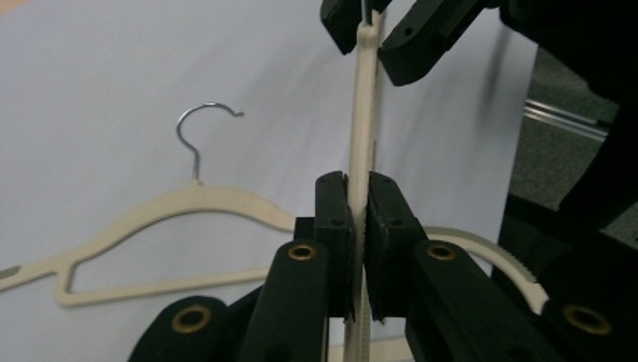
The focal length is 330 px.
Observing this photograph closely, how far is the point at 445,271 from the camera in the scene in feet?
0.202

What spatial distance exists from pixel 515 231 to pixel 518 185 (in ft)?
2.255

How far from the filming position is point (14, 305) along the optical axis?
192mm

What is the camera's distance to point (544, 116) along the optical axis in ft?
3.431

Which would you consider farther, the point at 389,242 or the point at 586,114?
the point at 586,114

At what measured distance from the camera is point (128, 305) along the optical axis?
0.194 m

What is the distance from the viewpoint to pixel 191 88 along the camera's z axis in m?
0.289

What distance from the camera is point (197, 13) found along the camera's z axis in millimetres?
347

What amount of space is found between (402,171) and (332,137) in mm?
60

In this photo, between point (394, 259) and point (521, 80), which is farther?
point (521, 80)

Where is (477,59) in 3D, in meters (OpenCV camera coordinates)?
(0.151, -0.116, 0.315)

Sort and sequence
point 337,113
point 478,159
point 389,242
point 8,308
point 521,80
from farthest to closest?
point 521,80
point 337,113
point 478,159
point 8,308
point 389,242

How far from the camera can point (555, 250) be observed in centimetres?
32.4

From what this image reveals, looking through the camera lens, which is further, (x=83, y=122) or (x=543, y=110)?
(x=543, y=110)

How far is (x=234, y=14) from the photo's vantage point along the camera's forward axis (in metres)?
0.348

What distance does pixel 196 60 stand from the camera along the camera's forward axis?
0.309 metres

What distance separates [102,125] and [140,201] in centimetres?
8.4

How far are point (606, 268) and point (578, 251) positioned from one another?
0.024 meters

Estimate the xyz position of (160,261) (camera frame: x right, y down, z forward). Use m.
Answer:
(-0.099, 0.050, 0.208)

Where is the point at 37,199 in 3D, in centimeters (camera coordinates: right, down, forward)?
(-19.4, 1.3, 22.8)

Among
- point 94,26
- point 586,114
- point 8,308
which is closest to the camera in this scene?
point 8,308

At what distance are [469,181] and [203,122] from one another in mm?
211

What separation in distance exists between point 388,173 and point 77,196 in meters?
0.221
